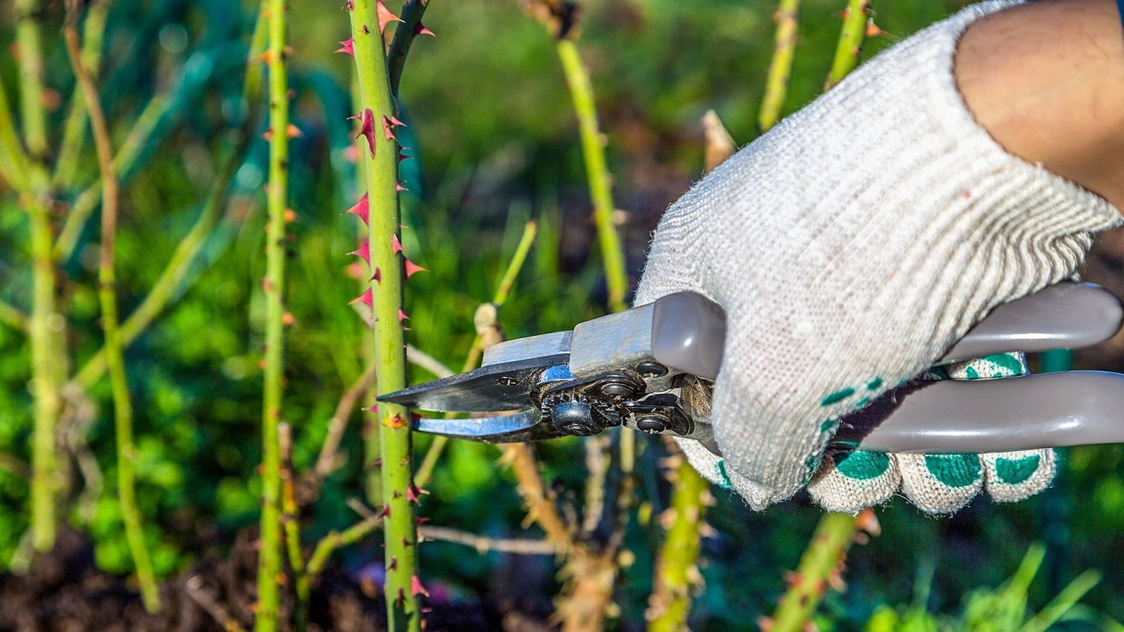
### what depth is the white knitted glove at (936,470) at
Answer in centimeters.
Somewhere near 39.4 centimeters.

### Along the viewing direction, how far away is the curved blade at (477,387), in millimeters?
The depth is 381 millimeters.

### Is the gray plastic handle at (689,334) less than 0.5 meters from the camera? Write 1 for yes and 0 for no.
1

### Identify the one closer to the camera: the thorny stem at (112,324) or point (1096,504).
The thorny stem at (112,324), it seems.

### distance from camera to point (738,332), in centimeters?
About 34.5 centimeters.

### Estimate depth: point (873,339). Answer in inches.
Looks like 13.2 inches.

